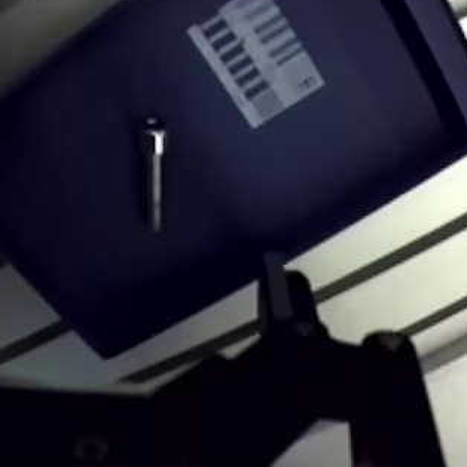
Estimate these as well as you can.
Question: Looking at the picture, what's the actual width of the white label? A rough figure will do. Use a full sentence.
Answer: Side to side, the width of the white label is about 4 cm.

